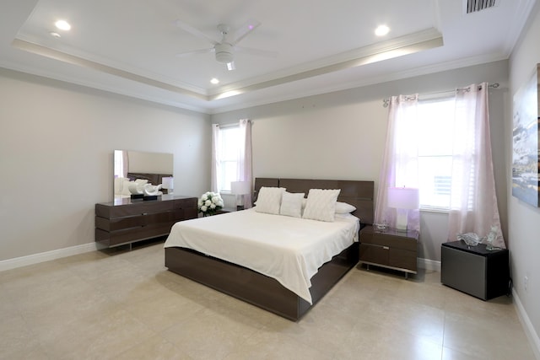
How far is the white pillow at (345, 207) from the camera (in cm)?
389.8
